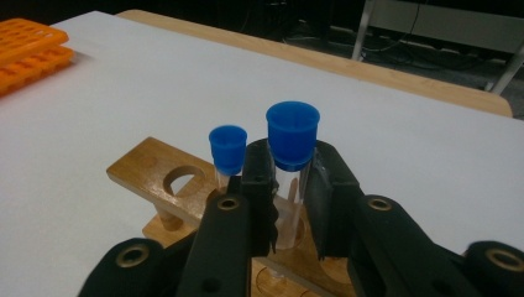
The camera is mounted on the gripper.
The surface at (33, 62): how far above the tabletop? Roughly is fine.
23 millimeters
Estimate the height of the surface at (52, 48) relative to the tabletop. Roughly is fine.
34 millimeters
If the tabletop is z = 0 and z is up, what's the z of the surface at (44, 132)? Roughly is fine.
0 millimeters
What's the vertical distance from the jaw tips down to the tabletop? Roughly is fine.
120 millimeters
